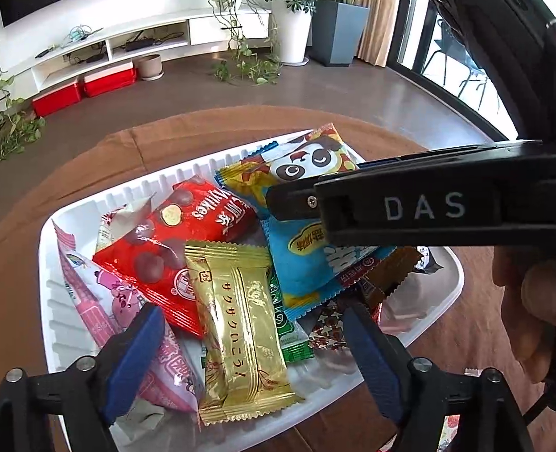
**From the camera, how far is the surface at 242,202?**
Approx. 166mm

**Estimate how far from the lens the surface at 446,307 is.**
Approx. 155mm

**Say the depth of the surface at 102,49.**
Approx. 1264mm

**How long would a straight line from the surface at 102,49 to the surface at 206,77 be?**
Approx. 766mm

**What's the depth of the surface at 257,66 in this frame?**
Approx. 1522mm

**how far away is the surface at 227,363 from the camera in this shot**
Approx. 109mm

**Is the surface at 206,77 out past 800mm from the camera? (yes/no)**
Yes

